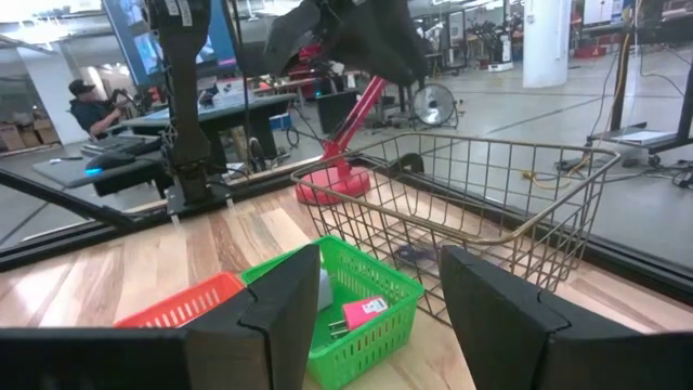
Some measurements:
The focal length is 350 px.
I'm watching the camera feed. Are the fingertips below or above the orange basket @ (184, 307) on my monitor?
above

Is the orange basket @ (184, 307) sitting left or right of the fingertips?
left

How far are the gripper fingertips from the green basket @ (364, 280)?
0.27 m

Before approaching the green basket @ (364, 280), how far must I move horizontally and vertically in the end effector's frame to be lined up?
0.01 m to the right, then 0.15 m down

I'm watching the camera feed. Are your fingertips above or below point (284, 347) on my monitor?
above

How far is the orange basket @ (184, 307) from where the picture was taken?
0.34 m

